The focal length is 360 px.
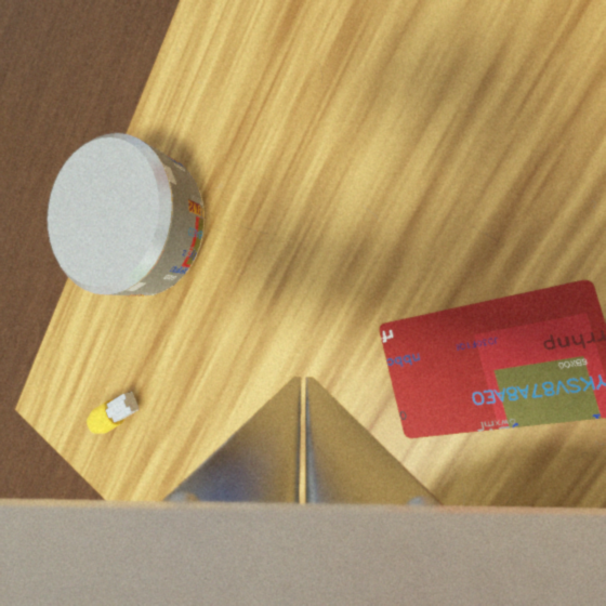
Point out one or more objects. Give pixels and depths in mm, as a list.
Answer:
- can [124,218]: 180 mm
- card [500,363]: 152 mm
- plug [112,413]: 211 mm

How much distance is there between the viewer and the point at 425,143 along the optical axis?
0.540ft

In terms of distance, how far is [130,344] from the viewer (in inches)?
8.77

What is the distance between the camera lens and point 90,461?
233 mm

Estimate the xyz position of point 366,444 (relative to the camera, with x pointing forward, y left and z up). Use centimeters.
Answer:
(7.9, -1.4, -3.1)

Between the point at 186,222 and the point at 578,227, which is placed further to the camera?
the point at 186,222

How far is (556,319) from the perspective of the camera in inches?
5.73

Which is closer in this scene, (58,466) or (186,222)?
(186,222)

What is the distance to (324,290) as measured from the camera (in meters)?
0.180

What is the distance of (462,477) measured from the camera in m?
0.157

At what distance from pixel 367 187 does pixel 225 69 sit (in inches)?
4.32

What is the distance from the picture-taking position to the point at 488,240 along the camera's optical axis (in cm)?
15.5

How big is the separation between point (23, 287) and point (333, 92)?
6.523 feet

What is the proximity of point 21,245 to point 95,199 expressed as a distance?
1934 millimetres

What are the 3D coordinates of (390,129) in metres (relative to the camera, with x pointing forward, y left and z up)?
(0.170, -0.041, 0.082)

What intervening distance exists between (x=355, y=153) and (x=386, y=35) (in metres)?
0.056

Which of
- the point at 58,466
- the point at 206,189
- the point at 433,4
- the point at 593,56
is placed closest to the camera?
the point at 593,56

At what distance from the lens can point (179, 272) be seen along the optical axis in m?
0.198
